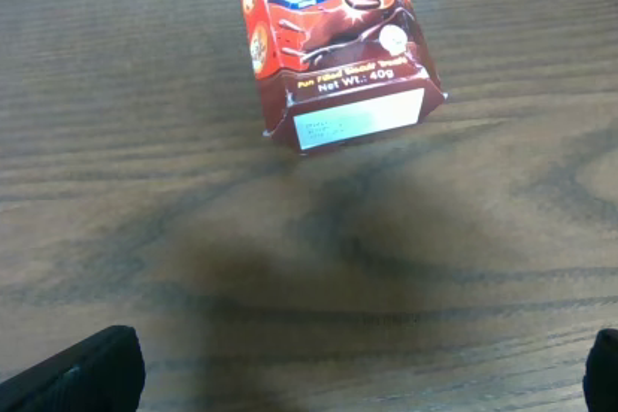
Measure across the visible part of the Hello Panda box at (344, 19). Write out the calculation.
Actual span ≈ 7.2 cm
Edge pixels: (249, 36), (412, 7)
Span in pixels = sqrt((412 - 249)^2 + (36 - 7)^2) = 166 px
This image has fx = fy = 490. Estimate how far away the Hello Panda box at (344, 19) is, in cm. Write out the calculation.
Distance from the camera = focal length * actual span / span in pixels = 490 * 7.2 / 166 = 21.3 cm
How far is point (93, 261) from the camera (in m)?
0.20
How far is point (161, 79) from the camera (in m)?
0.24
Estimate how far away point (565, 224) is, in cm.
21.6
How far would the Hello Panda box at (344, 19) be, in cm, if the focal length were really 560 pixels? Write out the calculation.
Distance from the camera = focal length * actual span / span in pixels = 560 * 7.2 / 166 = 24.3 cm
